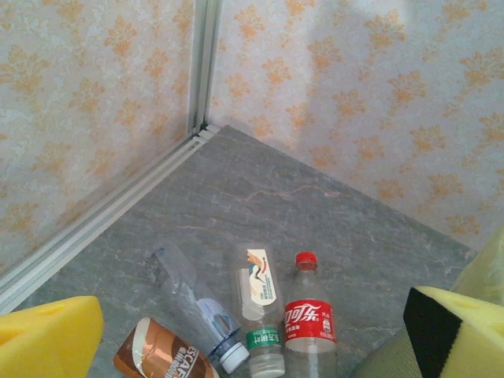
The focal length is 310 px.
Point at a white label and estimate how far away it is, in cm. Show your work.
Location: (263, 294)
Edges: (258, 250), (264, 305)
Span in pixels = √((264 − 258)² + (305 − 250)²) = 55 px
Physical span ≈ 7.2 cm
Distance from the camera = focal length × physical span ÷ span in pixels = 310 × 7.2 ÷ 55 = 40.6 cm
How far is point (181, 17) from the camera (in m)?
0.512
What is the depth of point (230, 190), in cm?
56.6
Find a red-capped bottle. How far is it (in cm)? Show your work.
Location: (310, 324)
Edges: (285, 315), (333, 315)
Span in pixels = 333 − 285 = 48 px
Physical span ≈ 5.9 cm
Distance from the camera = focal length × physical span ÷ span in pixels = 310 × 5.9 ÷ 48 = 38.1 cm
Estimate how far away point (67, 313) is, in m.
0.080
